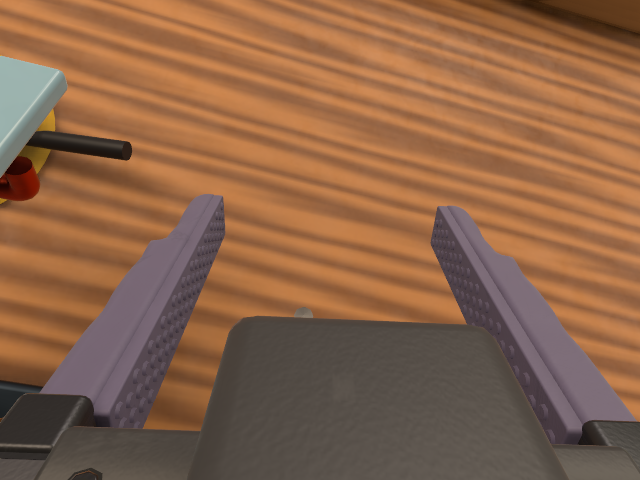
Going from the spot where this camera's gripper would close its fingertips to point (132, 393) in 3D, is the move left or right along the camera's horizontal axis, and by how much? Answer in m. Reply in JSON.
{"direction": "left", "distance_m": 0.040}

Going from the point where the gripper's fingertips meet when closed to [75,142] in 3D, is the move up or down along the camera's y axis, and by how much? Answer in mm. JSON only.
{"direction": "up", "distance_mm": 102}

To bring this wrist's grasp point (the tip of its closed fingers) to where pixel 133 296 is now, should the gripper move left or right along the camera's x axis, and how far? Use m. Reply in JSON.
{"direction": "left", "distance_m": 0.049}

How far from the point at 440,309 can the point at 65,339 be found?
1.487ft

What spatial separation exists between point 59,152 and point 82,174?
4.1 cm

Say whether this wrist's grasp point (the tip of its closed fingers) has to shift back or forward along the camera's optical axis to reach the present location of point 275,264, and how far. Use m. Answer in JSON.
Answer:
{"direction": "forward", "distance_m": 0.380}

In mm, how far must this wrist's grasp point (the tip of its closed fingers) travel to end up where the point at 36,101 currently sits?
245

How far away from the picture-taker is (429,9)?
703mm

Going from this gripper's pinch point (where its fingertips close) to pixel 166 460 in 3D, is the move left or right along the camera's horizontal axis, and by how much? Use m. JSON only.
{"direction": "left", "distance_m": 0.024}

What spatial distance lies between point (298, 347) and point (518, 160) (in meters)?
0.694

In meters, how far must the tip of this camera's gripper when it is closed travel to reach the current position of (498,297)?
0.074

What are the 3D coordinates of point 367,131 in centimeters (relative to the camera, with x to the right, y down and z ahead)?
(6.8, -15.6, 62.3)

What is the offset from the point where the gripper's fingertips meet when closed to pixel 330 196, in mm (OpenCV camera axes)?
(11, -51, 418)

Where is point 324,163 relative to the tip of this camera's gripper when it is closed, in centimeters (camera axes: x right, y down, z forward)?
(0.2, -9.8, 42.9)

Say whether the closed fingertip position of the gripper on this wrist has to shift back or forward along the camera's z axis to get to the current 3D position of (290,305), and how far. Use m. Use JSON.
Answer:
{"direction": "forward", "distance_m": 0.370}

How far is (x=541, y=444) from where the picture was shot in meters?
0.037

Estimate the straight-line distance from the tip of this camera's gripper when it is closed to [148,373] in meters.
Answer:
0.093

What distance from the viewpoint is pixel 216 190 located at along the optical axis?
561 millimetres

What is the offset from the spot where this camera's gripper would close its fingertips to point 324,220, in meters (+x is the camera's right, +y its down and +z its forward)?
(0.002, -0.018, 0.407)

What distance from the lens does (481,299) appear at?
119 mm
